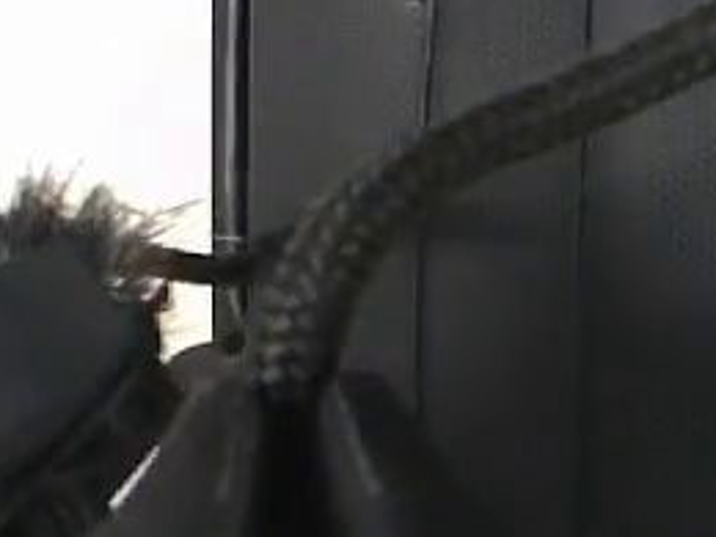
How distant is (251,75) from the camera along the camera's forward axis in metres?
0.290

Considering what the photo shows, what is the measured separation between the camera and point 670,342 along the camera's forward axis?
0.213 metres

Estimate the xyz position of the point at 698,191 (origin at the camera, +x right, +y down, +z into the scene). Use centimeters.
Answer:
(5.0, -1.2, 20.6)

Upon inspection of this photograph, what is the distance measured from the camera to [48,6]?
495mm

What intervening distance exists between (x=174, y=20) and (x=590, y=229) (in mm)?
242

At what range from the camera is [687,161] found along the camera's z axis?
0.206 m

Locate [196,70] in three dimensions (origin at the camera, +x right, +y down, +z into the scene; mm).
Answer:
(-51, -63, 423)

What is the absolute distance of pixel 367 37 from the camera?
25.8cm

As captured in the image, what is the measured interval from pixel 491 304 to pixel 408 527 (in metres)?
0.153

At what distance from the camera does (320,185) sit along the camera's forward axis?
0.274m

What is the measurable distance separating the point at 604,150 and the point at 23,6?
34.7cm

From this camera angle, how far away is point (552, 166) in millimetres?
227

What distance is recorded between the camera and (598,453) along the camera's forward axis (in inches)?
8.91

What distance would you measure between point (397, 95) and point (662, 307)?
0.067 m

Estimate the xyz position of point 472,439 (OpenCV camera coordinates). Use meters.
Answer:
(0.020, 0.030, 0.249)

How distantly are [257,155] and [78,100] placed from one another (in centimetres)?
21.1

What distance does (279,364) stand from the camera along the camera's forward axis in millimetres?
112
